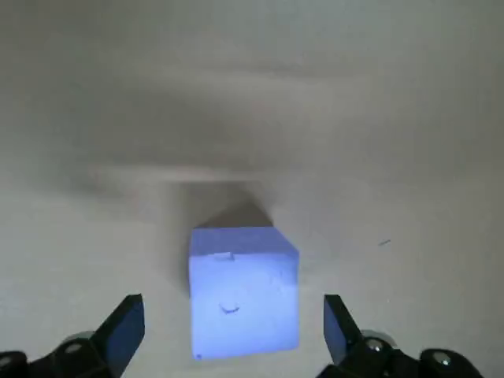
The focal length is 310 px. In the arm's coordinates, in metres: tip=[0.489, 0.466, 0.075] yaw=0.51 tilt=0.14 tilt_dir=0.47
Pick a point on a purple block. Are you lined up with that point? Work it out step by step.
Purple block: pixel (242, 291)
Where the gripper would land: (235, 293)
Error right in the picture ≈ 0.004 m
Error up in the picture ≈ 0.001 m
Picture right, in the arm's axes = (cos(yaw), sin(yaw)) = (cos(0.51), sin(0.51)) = (0.873, 0.488)
Picture up, in the arm's axes = (-sin(yaw), cos(yaw)) = (-0.488, 0.873)
Move = error right · picture right + error up · picture up = 0.004 · (0.873, 0.488) + 0.001 · (-0.488, 0.873) = (0.003, 0.003) m
Goal = tip + move = (0.489, 0.466) + (0.003, 0.003) = (0.492, 0.469) m
Distance to move = √(0.003² + 0.003²) = 0.004 m
Lined up (within 0.02 m)? 0.004 < 0.02, so yes
